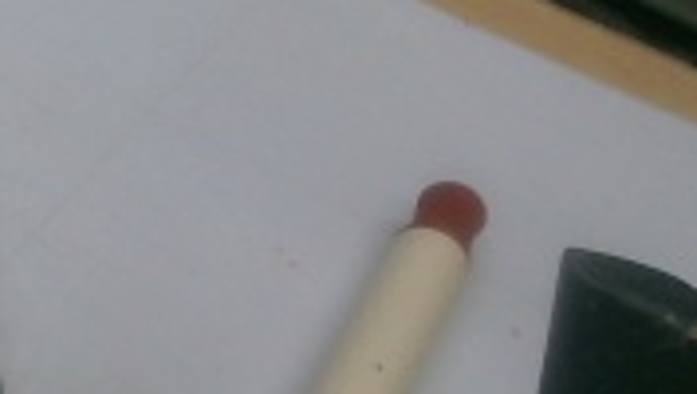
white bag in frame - False
